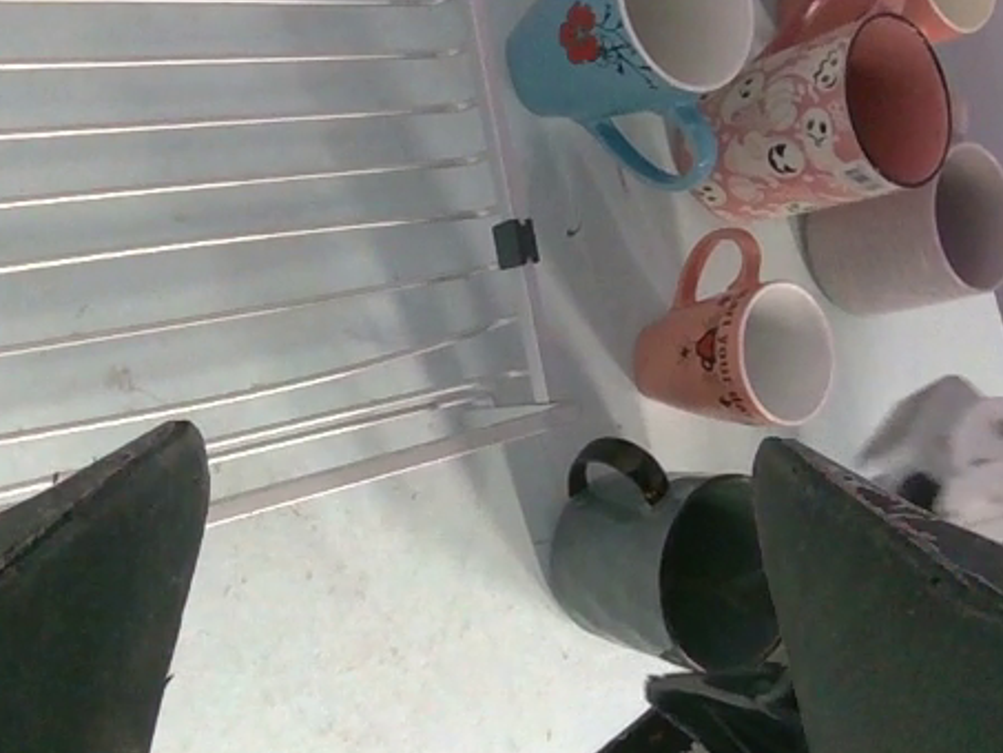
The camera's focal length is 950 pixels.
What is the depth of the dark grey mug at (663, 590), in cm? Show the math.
Actual size ≈ 8.1 cm
Edges: (645, 652), (697, 477)
Apparent size = √((697 − 645)² + (652 − 477)²) = 183 px
Depth = focal length × actual size / apparent size = 950 × 8.1 / 183 = 42.0 cm
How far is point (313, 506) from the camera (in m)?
0.416
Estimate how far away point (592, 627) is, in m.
0.464
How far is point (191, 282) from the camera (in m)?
0.393
